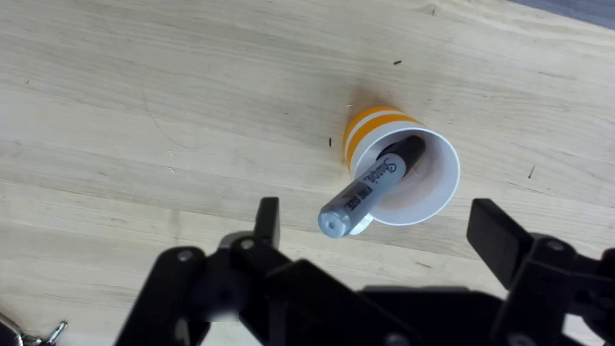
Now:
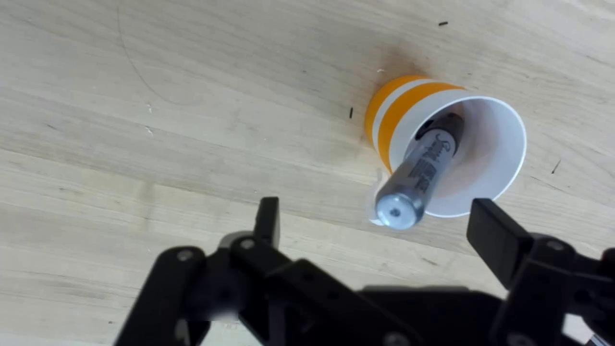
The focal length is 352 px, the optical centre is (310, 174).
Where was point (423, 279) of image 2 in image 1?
[419, 281]
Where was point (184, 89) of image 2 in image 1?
[195, 136]
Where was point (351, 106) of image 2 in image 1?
[330, 137]
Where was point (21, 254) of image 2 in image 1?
[88, 271]
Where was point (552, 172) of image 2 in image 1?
[529, 176]
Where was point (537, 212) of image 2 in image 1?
[521, 214]
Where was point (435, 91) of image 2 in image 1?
[381, 123]
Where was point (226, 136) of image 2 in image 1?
[231, 169]
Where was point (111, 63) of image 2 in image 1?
[140, 123]
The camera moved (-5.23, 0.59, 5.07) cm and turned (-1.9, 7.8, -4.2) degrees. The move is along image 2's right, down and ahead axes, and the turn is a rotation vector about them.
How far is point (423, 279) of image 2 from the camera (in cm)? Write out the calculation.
In image 1: (419, 281)
Lens distortion: small
With the camera's turn undone = (419, 281) rotated by (1.9, -7.8, 4.2) degrees = (360, 271)
Shift in x = 360 - 423 = -63 px
Pixels from centre = 360 - 310 = 50 px
Depth = (focal length * move right - pixels from centre * move ahead) / shift = (352 * (-5.23) - 50 * 5.07) / (-63) = (-1840.96 - 253.5) / (-63) = -2094.46 / (-63) = 33.2 cm
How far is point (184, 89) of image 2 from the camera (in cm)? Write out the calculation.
In image 1: (195, 136)
Lens distortion: small
With the camera's turn undone = (195, 136) rotated by (1.9, -7.8, 4.2) degrees = (142, 111)
Shift in x = 142 - 184 = -42 px
Pixels from centre = 142 - 310 = -168 px
Depth = (focal length * move right - pixels from centre * move ahead) / shift = (352 * (-5.23) - (-168) * 5.07) / (-42) = (-1840.96 - (-851.76)) / (-42) = -989.2 / (-42) = 23.6 cm
